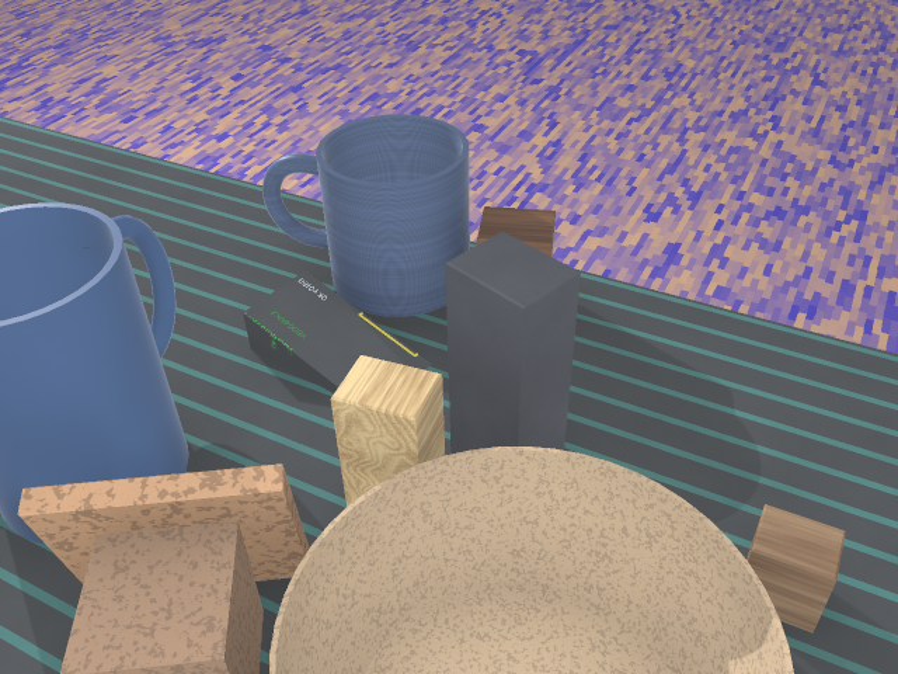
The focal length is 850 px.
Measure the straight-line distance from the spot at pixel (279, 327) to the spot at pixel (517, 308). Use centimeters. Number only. 16.9
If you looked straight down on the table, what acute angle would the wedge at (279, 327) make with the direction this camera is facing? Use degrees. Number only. 52
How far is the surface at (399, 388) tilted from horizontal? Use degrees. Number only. 0
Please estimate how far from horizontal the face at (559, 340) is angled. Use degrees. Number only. 90
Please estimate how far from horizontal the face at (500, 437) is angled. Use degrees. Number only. 90
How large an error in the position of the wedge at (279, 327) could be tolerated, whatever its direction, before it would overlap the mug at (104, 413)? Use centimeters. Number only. 3.4
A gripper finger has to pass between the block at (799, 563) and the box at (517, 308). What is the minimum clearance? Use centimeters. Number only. 8.0
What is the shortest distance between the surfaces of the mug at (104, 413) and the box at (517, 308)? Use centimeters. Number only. 11.5
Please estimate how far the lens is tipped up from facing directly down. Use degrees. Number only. 50
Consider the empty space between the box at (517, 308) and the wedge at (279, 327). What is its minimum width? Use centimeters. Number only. 4.7
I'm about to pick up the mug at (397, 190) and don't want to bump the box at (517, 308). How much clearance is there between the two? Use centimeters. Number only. 9.3
